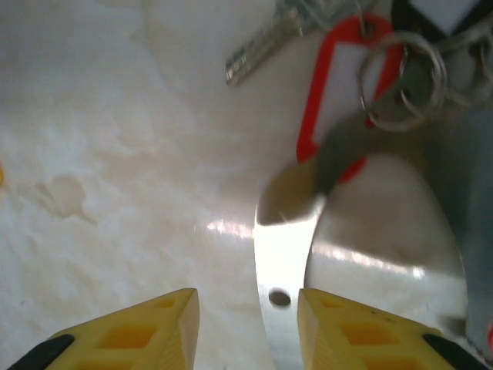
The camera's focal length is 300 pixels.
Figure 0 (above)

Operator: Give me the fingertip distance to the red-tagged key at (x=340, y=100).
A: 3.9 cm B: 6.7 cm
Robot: B
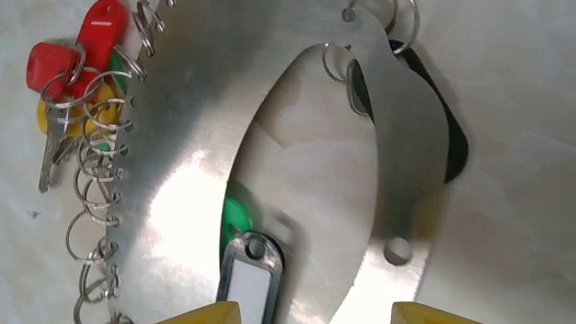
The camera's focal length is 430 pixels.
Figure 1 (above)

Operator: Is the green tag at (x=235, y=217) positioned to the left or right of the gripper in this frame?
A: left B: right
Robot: A
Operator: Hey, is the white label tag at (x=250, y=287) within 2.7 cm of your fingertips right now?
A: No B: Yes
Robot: A
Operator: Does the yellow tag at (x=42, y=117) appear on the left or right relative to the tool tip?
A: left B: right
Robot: A
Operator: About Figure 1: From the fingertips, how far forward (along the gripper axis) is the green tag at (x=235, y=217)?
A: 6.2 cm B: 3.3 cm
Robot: A
